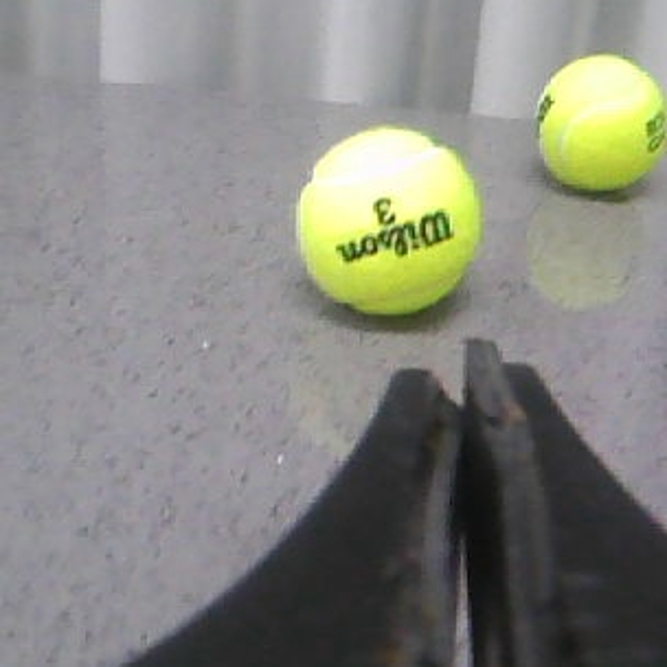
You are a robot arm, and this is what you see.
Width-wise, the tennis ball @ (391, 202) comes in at 64 millimetres.
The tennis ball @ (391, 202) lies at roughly 374 millimetres from the camera.
